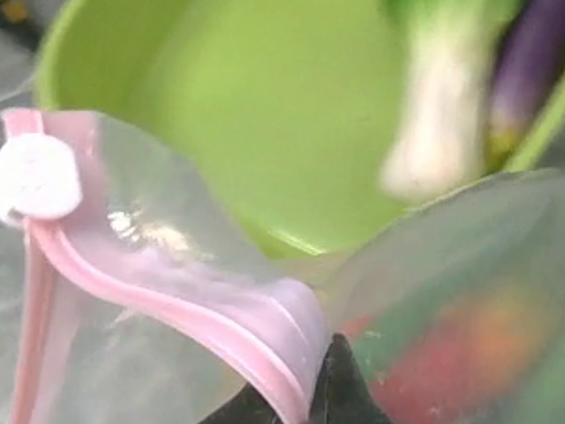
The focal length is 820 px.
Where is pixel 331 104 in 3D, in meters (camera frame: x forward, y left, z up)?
(0.517, -0.032, 0.068)

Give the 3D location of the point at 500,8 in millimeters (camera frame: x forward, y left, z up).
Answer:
(454, -123, 114)

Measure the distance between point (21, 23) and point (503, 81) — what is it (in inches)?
12.94

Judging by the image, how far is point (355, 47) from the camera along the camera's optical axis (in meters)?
0.523

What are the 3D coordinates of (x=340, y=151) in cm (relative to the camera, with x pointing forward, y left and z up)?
(50.7, -3.7, 3.8)

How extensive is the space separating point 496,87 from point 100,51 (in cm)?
24.0

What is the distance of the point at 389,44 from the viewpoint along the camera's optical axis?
51.8 centimetres

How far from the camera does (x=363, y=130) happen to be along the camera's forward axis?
1.664ft

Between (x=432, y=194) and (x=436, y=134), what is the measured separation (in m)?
0.033

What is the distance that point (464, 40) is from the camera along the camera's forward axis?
452 millimetres

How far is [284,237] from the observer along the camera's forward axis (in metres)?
0.501

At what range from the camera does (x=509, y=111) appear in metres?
0.460

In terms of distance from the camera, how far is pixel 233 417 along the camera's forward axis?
3.84 inches

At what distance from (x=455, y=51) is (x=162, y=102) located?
198 mm

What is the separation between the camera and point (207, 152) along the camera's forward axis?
0.528 m

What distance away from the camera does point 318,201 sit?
0.502 m
